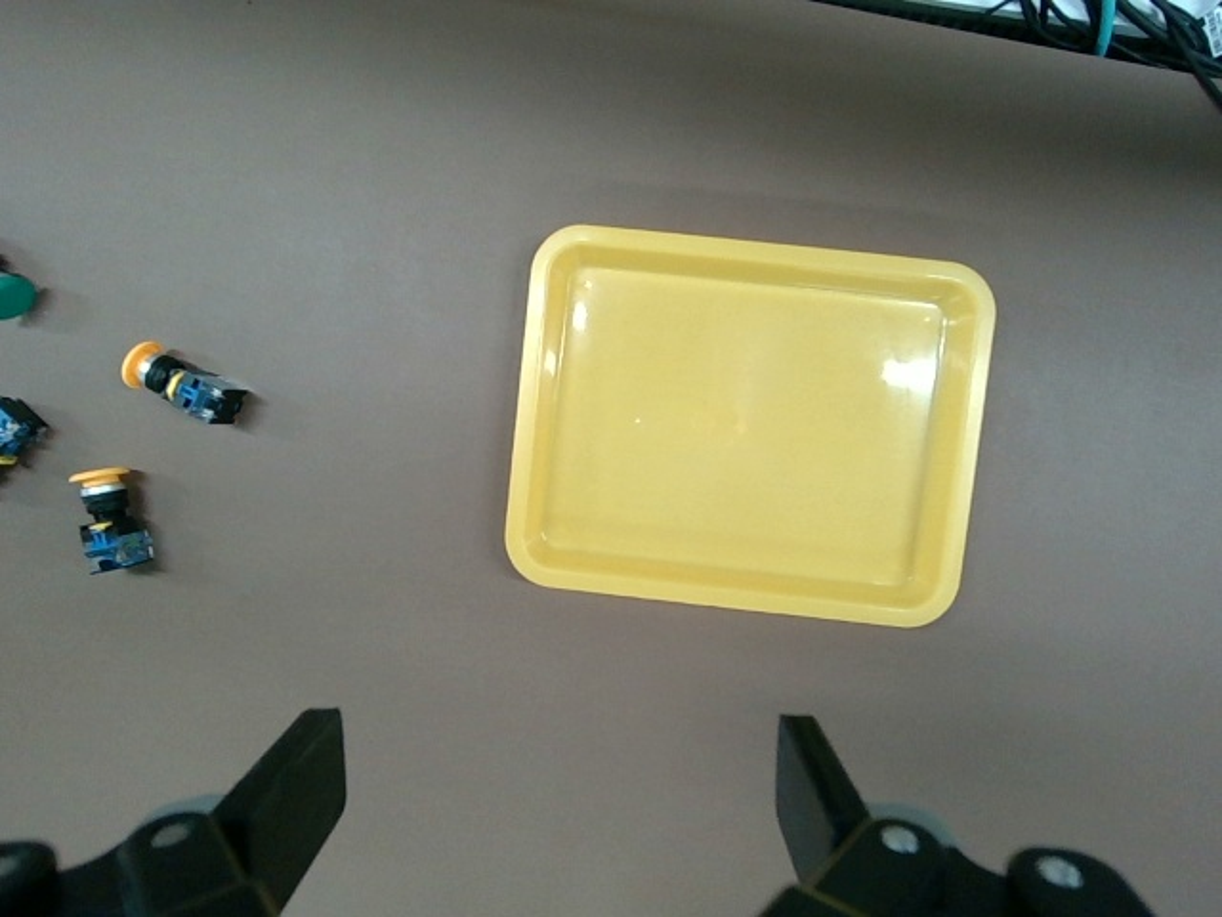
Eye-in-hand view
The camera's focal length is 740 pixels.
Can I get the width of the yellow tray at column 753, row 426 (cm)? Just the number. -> 33.5
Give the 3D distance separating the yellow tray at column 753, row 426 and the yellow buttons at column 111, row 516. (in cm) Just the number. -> 49.4
